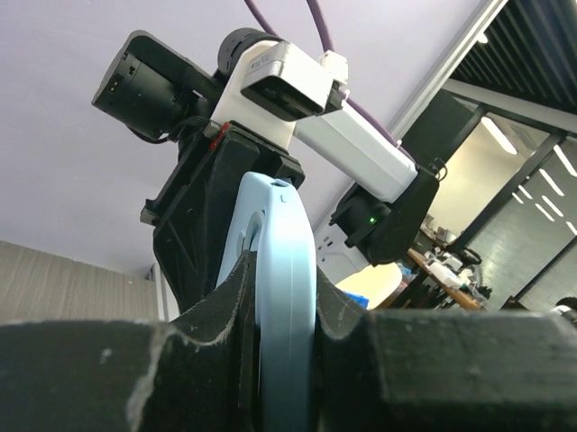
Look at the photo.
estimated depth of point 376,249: 418 millimetres
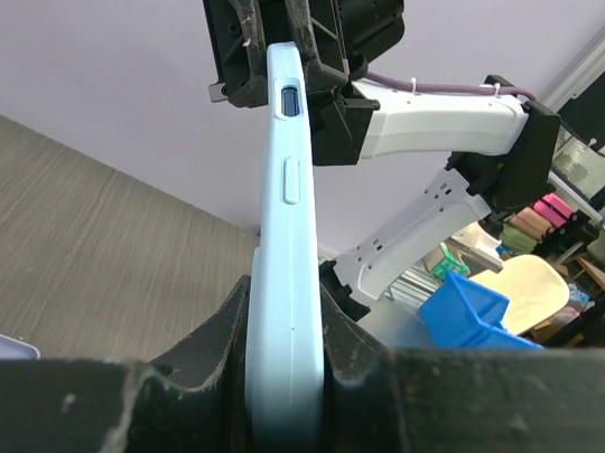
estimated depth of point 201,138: 754 millimetres
